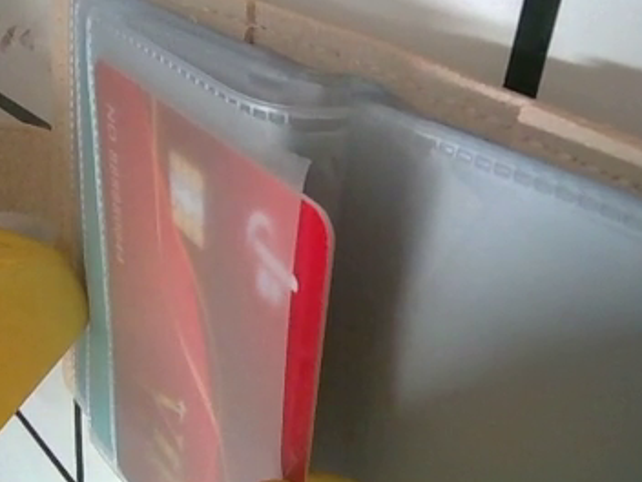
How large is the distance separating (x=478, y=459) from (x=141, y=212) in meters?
0.061

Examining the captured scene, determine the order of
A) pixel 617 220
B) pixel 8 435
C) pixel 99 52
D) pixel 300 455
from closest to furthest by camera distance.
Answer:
pixel 617 220 < pixel 300 455 < pixel 99 52 < pixel 8 435

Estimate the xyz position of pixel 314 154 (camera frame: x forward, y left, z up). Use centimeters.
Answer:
(8.0, 0.1, 1.0)

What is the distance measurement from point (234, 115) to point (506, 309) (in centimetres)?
3.7

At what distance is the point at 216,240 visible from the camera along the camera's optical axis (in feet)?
0.306

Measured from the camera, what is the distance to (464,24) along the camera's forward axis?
0.077 metres

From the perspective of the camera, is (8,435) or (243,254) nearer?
(243,254)

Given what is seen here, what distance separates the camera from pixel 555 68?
2.79 inches

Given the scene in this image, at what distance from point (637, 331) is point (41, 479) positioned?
0.199 metres

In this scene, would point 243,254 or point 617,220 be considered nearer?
point 617,220

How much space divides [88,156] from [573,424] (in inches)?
3.59

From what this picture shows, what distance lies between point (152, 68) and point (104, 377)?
72 millimetres

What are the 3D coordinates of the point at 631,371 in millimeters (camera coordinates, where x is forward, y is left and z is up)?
(68, -29, -12)

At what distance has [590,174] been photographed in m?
0.070

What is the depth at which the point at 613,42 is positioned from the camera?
66mm

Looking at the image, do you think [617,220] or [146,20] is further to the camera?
[146,20]

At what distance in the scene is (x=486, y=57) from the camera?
76 mm

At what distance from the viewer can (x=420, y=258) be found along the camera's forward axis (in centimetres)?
8.0

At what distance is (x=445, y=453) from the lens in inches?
3.31

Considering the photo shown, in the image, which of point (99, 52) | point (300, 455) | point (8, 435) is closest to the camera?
point (300, 455)

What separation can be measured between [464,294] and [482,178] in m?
0.012

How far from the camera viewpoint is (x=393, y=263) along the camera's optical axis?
0.083 m

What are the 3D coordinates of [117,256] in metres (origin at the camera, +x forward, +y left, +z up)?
(0.123, 0.035, -0.003)
